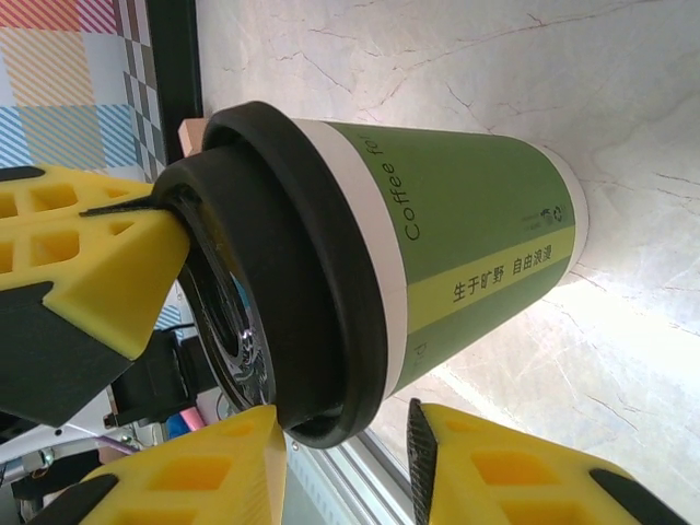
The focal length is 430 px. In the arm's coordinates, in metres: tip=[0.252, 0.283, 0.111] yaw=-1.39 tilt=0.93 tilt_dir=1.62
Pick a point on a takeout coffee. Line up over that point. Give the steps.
Takeout coffee: at (481, 246)
Spot straight below the gripper: (351, 426)
Offset right in the picture ≈ -0.001 m
Offset up in the picture ≈ 0.033 m
Picture right, in the arm's axes = (cos(yaw), sin(yaw)) = (cos(-1.39), sin(-1.39)) = (0.180, -0.984)
Picture up, in the arm's axes = (-sin(yaw), cos(yaw)) = (0.984, 0.180)
Move = offset right × picture right + offset up × picture up = -0.001 × (0.180, -0.984) + 0.033 × (0.984, 0.180) = (0.032, 0.007) m
New position = tip + move = (0.252, 0.283) + (0.032, 0.007) = (0.284, 0.290) m
Distance to move = √(0.032² + 0.007²) = 0.033 m
Already lined up (within 0.02 m)? 0.033 ≥ 0.02, so no
